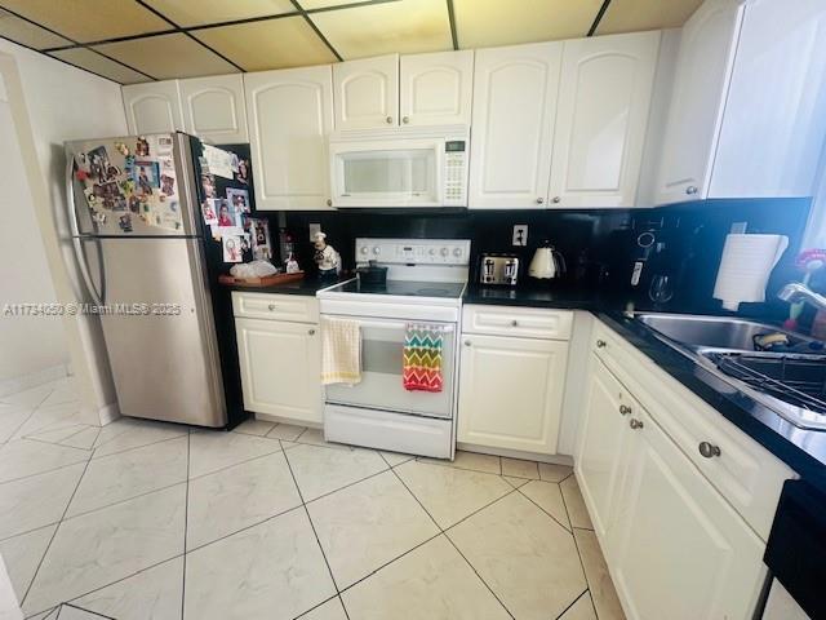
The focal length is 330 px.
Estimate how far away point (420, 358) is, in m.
1.582
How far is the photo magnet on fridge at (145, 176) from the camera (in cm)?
163.4
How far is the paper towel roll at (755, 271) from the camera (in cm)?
120.5
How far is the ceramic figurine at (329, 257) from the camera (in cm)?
204.5
